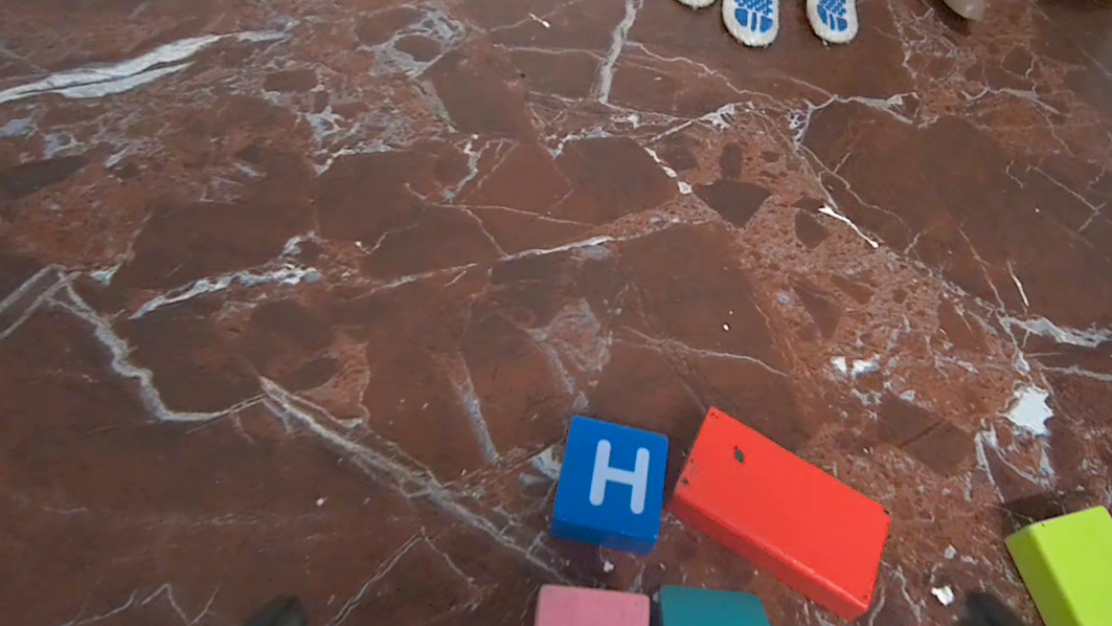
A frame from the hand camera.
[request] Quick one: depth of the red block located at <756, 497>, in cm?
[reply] 20.7 cm from the camera.
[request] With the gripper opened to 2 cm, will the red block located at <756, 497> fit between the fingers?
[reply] No.
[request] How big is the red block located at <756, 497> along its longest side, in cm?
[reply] I make the red block located at <756, 497> about 6.1 cm.
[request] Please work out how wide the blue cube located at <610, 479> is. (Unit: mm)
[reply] It measures about 30 mm.
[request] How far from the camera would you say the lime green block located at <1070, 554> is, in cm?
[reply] It's about 21.2 cm away.
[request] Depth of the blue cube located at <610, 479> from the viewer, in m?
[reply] The camera is 0.202 m from the blue cube located at <610, 479>.
